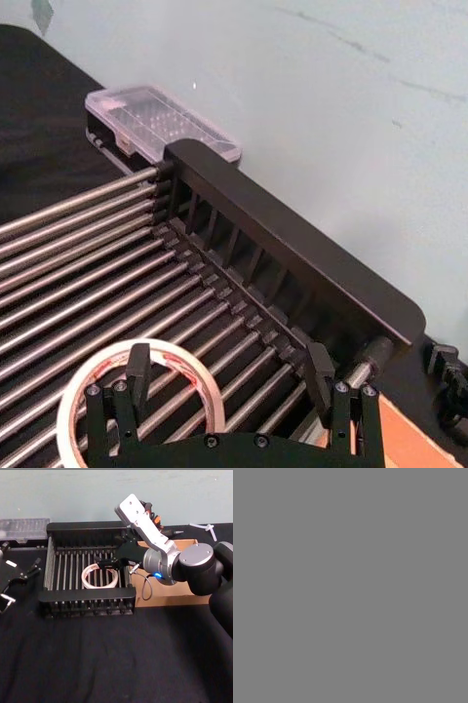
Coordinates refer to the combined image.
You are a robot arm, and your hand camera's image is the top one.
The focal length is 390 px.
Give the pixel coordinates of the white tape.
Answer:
(150, 347)

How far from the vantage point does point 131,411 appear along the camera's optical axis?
0.473 ft

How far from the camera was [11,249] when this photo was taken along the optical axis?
0.758 ft

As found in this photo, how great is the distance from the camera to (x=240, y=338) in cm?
28.3

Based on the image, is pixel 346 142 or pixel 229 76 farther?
pixel 229 76

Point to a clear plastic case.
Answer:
(159,119)

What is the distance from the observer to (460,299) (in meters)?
0.298

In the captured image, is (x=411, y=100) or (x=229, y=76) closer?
(x=411, y=100)

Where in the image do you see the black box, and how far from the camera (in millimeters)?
(291, 264), 250 millimeters

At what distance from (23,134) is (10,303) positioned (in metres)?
0.236

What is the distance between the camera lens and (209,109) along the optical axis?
1.345 feet

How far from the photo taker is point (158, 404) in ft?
0.777

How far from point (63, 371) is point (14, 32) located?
609 mm

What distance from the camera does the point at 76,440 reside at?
0.208 m

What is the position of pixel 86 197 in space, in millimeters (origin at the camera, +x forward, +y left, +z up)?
(252, 99, 24)

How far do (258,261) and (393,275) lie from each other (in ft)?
0.430

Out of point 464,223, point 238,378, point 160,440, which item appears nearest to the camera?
point 160,440

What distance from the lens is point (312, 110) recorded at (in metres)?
0.323

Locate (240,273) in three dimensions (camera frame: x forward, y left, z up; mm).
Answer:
(303, -5, -31)

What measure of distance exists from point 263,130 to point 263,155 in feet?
0.081
